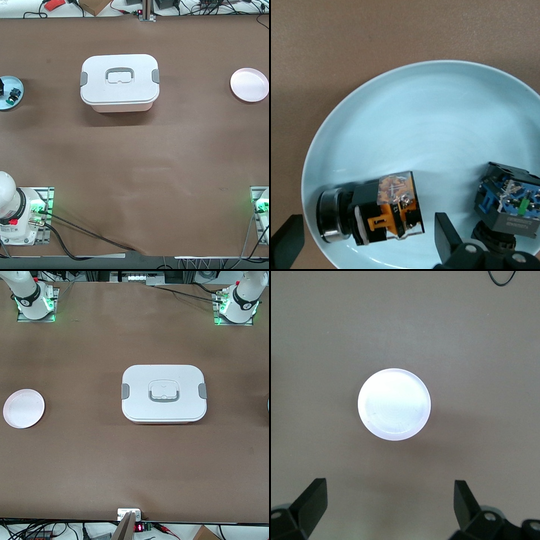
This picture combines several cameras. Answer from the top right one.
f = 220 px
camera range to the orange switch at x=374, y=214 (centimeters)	13.8
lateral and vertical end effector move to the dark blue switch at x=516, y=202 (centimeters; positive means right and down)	[9.6, -2.0]
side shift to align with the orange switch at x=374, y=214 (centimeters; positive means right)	0.4
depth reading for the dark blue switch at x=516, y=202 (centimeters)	14.3
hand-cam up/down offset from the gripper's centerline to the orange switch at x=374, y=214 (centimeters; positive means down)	-1.4
